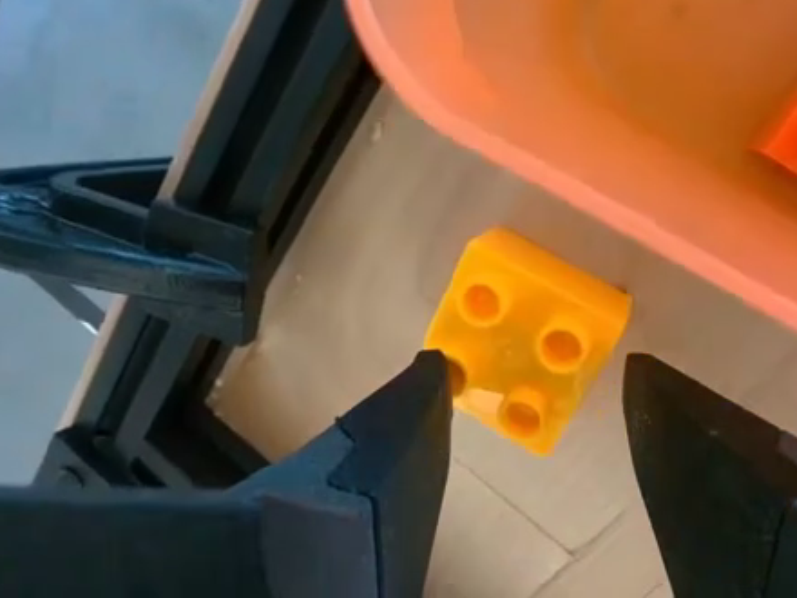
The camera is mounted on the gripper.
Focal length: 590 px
- For the black frame rail located at <287, 106>, the stationary target, which direction must the small yellow block located at <528, 334> be moved horizontally in the image? Answer in JSON.
- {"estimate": "left"}
- For the black frame rail located at <287, 106> to reach the small yellow block located at <528, 334>, which vertical direction in the image does it need to move? Answer in JSON.
- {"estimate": "down"}
- Is the width of the small yellow block located at <528, 334> shorter than 70 mm? Answer in JSON.
- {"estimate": true}
